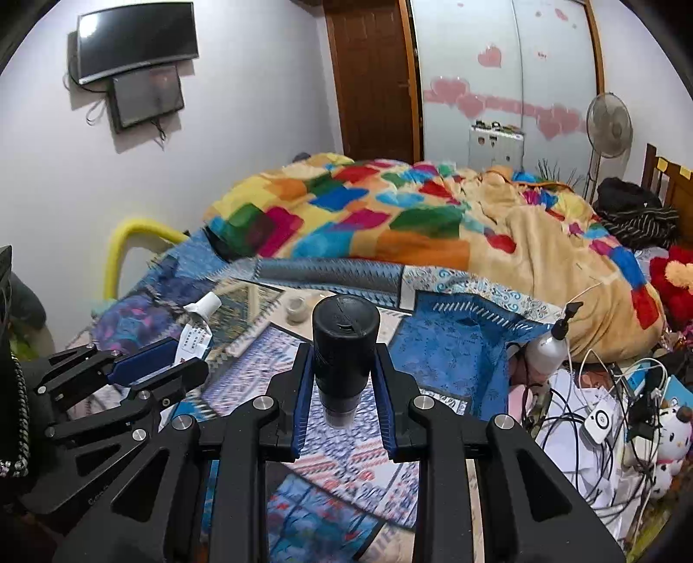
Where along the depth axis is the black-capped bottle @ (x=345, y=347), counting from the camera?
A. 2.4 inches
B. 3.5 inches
B.
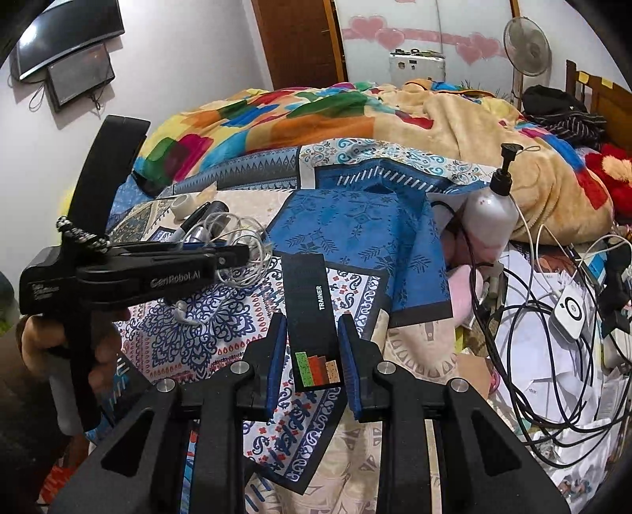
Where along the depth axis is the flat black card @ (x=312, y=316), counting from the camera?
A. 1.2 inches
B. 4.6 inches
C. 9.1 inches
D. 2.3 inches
B.
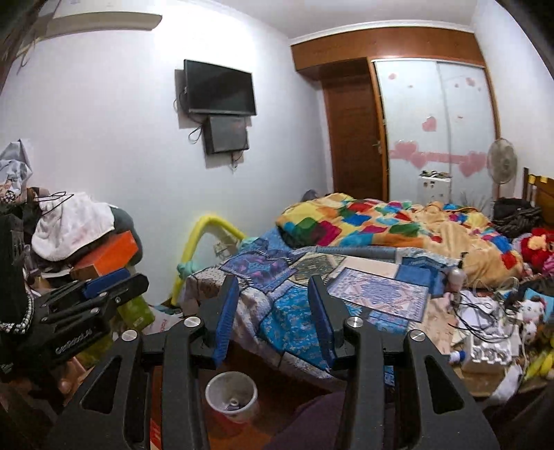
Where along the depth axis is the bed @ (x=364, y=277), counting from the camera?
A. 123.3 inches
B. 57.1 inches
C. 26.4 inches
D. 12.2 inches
C.
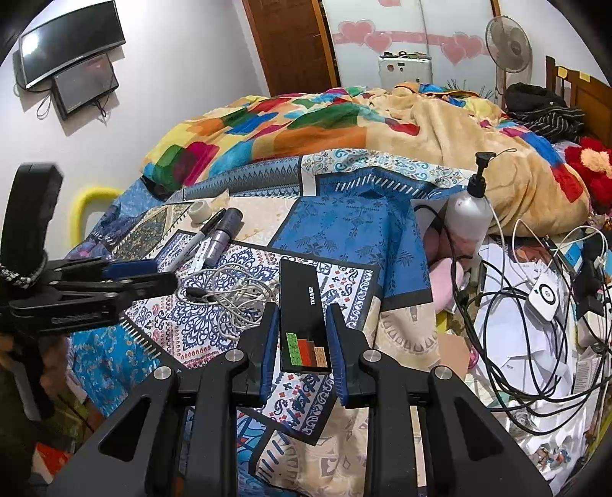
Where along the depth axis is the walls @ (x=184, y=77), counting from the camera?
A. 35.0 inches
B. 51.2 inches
B.
